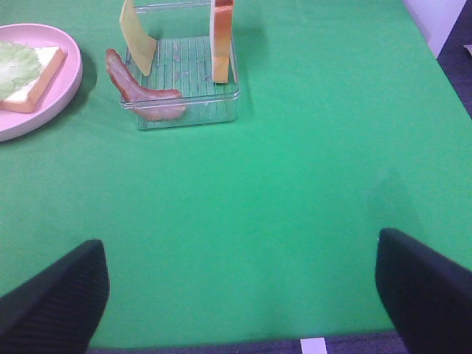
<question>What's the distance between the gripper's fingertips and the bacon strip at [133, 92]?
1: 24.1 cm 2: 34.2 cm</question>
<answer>2</answer>
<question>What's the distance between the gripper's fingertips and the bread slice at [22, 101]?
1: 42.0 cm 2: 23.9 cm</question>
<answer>1</answer>
